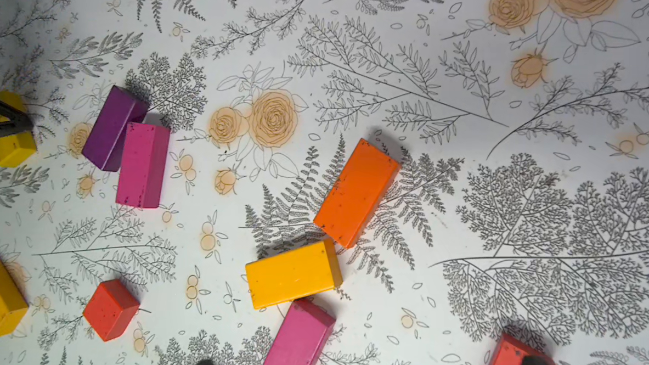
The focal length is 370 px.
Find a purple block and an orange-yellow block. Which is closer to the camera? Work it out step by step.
Purple block: at (124, 109), depth ≈ 29.2 cm
Orange-yellow block: at (366, 178), depth ≈ 23.2 cm
Compare the depths: 23.2 < 29.2
Closer: orange-yellow block
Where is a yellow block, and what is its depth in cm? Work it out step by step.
Location: (289, 276)
Edge pixels: (249, 286), (337, 261)
Apparent size = √((337 - 249)² + (286 - 261)²) = 91 px
Real size ≈ 6.3 cm
Distance from the camera = focal length × real size / apparent size = 370 × 6.3 / 91 = 25.6 cm
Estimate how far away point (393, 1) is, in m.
0.253
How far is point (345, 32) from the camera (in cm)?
26.1
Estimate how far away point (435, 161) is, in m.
0.235
